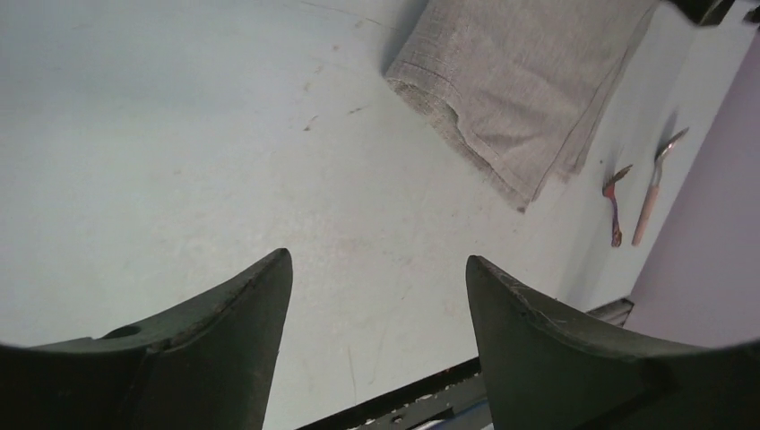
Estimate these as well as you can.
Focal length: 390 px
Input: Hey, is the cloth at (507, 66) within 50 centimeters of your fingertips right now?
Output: yes
